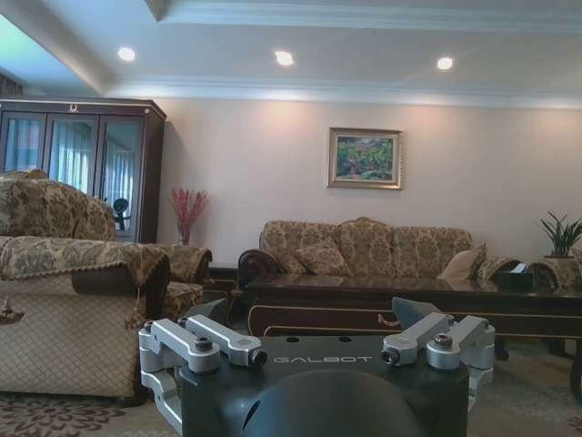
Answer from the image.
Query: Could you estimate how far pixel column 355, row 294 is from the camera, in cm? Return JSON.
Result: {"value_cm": 166.0}
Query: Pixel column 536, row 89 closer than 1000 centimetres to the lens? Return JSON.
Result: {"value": true}
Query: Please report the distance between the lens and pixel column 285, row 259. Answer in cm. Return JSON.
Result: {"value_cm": 298.5}
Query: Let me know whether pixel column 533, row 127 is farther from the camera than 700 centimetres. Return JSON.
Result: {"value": false}
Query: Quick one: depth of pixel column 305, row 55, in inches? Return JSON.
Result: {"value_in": 133.7}
